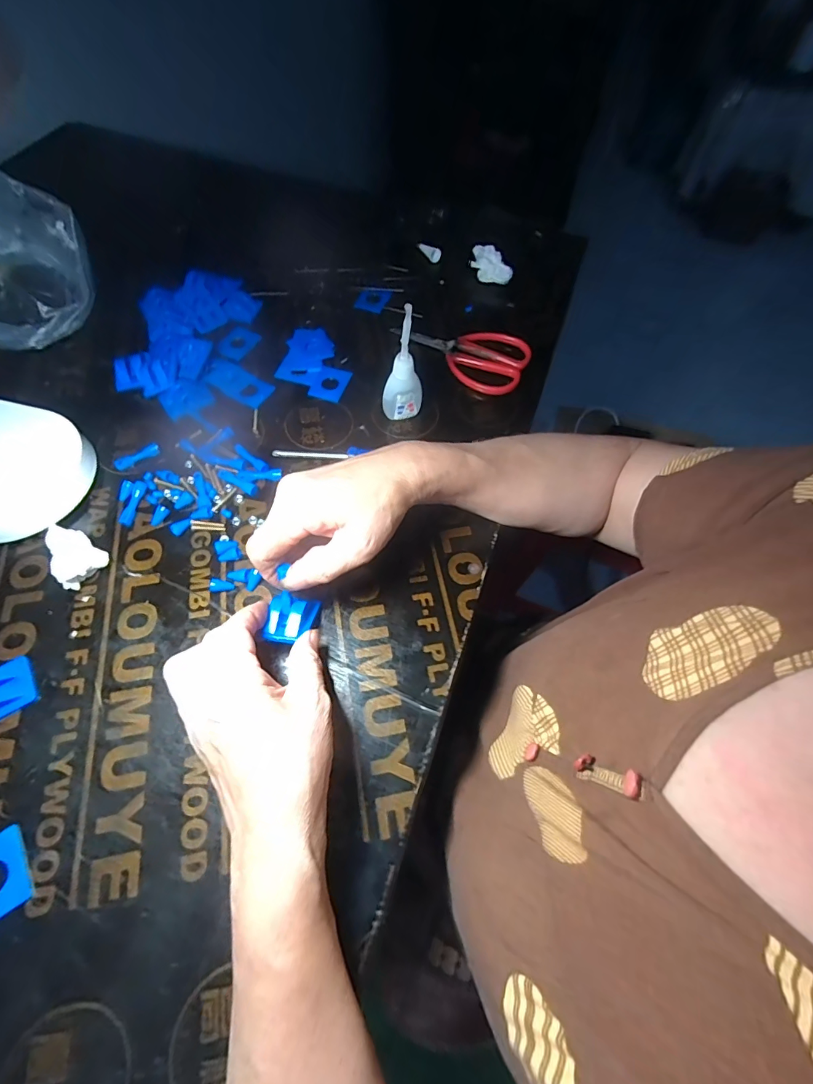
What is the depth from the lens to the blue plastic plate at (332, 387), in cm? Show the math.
Opposite edges: (310, 381), (345, 389)
True span across the view ≈ 3.6 cm
Span in the image = √((345 − 310)² + (389 − 381)²) = 36 px
Focal length ≈ 440 px
Distance = focal length × true span ÷ span in the image = 440 × 3.6 ÷ 36 = 44.0 cm
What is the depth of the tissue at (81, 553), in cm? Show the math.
Opposite edges: (77, 530), (77, 590)
True span across the view ≈ 4.4 cm
Span in the image = 590 − 530 = 60 px
Distance = focal length × true span ÷ span in the image = 440 × 4.4 ÷ 60 = 32.3 cm
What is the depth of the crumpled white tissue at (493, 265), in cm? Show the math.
Opposite edges: (470, 267), (510, 267)
True span across the view ≈ 4.6 cm
Span in the image = 510 − 470 = 40 px
Distance = focal length × true span ÷ span in the image = 440 × 4.6 ÷ 40 = 50.6 cm
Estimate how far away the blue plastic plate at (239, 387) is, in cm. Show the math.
Opposite edges: (209, 366), (265, 400)
True span across the view ≈ 6.5 cm
Span in the image = √((265 − 209)² + (400 − 366)²) = 66 px
Distance = focal length × true span ÷ span in the image = 440 × 6.5 ÷ 66 = 43.3 cm
